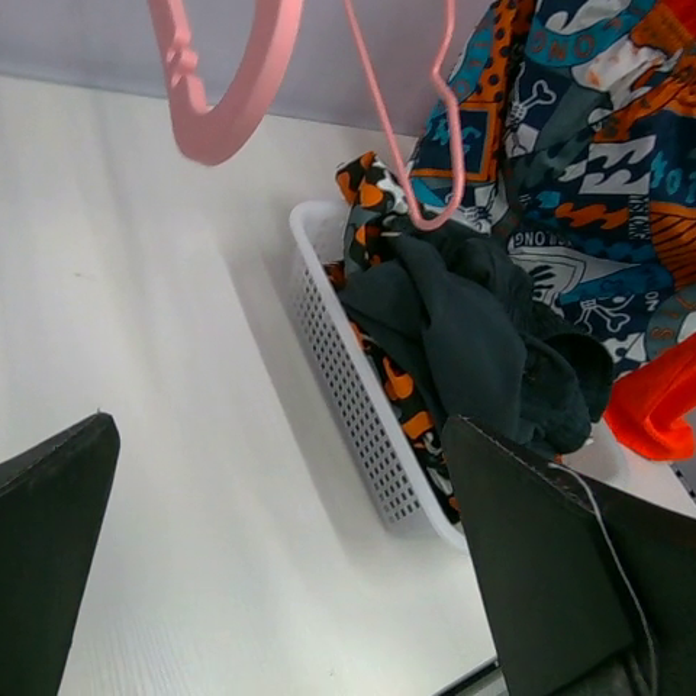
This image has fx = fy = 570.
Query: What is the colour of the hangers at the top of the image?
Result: The hangers are pink.
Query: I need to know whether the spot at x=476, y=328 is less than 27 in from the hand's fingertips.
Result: yep
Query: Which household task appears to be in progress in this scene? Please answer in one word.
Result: Laundry
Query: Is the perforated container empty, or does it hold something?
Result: The container is not empty, as it holds crumpled fabric.
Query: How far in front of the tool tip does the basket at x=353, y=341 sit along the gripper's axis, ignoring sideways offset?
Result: 8.5 in
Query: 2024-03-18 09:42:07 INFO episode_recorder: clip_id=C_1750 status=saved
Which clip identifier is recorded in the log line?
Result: The recorded clip identifier is C_1750.
